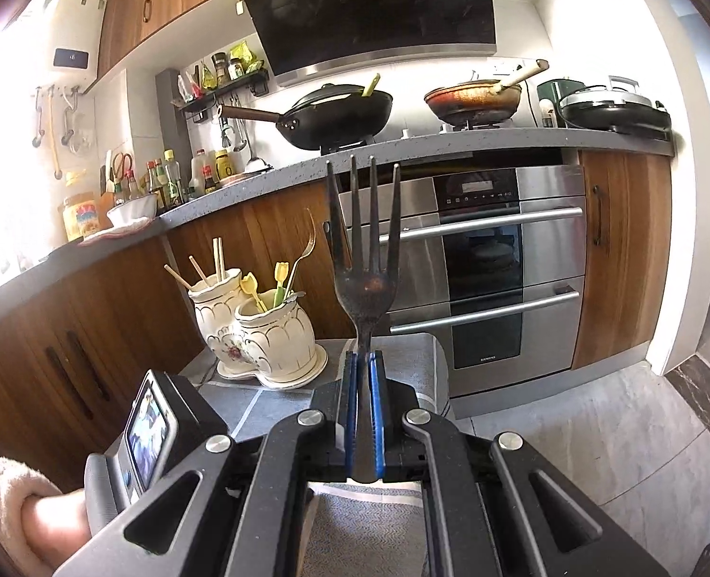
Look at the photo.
Tell me if the surface at (582, 265) is nearer to the camera than 1000 millimetres. (Y/N) Answer: Y
how far away is the surface at (247, 125) from the camera in this shot
(Unit: mm) Spell it out. Answer: one thousand twenty-three millimetres
what's the real distance the surface at (428, 369) to the surface at (263, 290)
(Unit: mm) Spell it out. Answer: four hundred sixty-seven millimetres
Out of the surface at (428, 369) and the surface at (263, 290), which is closer in? Answer: the surface at (428, 369)
